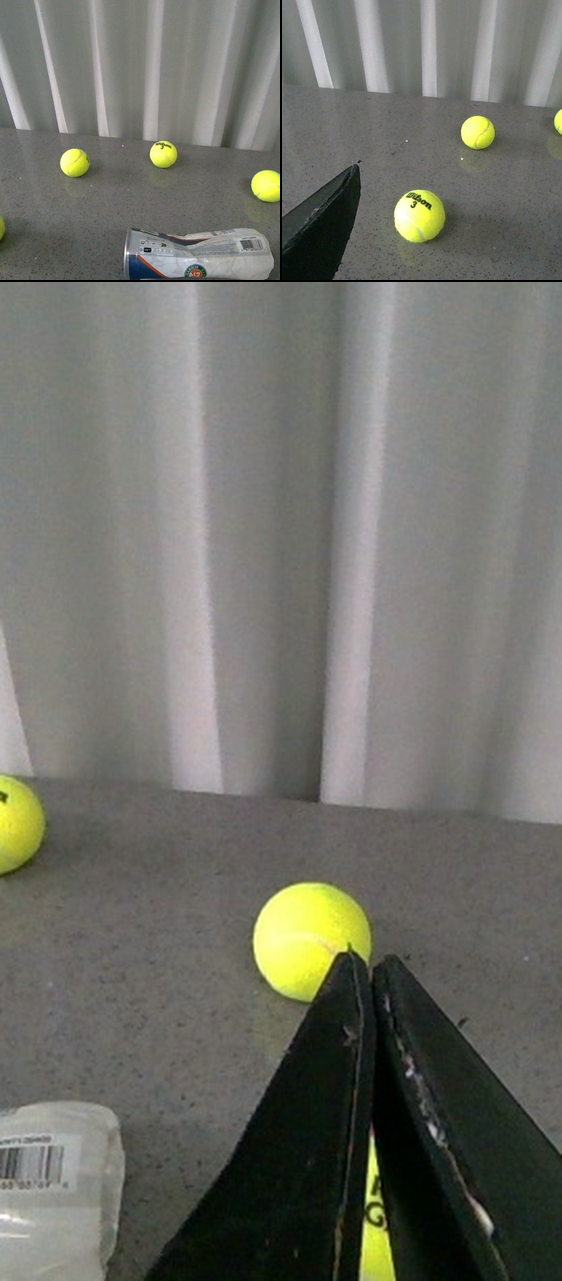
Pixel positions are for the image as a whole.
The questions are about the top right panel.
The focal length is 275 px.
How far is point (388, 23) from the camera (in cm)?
66.3
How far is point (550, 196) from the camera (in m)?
0.45
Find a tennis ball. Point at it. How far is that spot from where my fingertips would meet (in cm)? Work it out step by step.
Where the fingertips would meet: pixel (469, 177), depth ≈ 10.2 cm
Tennis ball: pixel (419, 215), depth ≈ 34.9 cm
Forward = object depth − fingertip depth = 34.9 − 10.2 = 24.7 cm
Right of the fingertips ≈ -4.1 cm
Down from the fingertips ≈ 10.1 cm
Distance = √(forward² + right² + down²) = √(24.7² + (-4.1)² + 10.1²) = 27.0 cm
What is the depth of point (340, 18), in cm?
68.7
